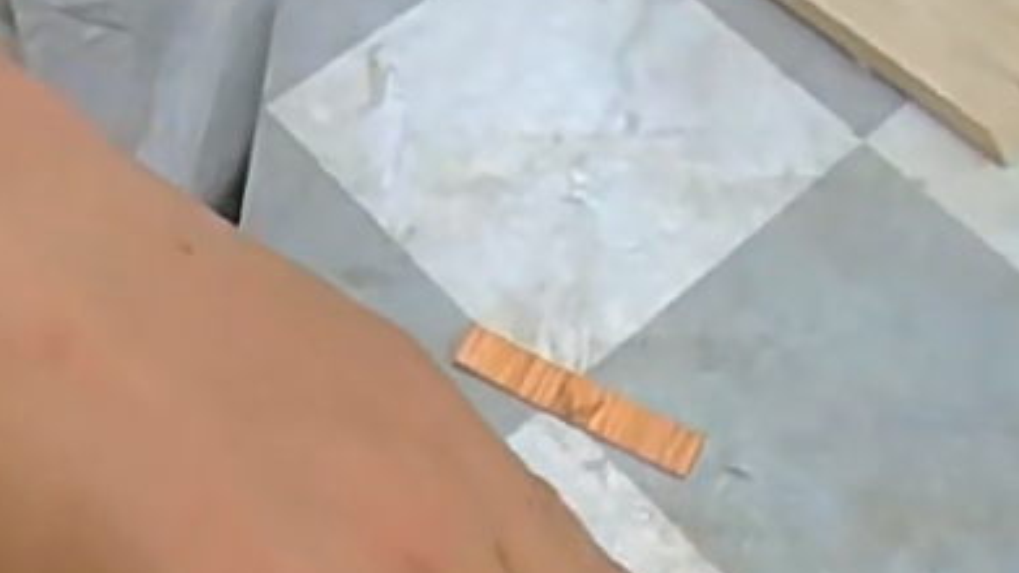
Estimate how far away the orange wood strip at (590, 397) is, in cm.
33.2
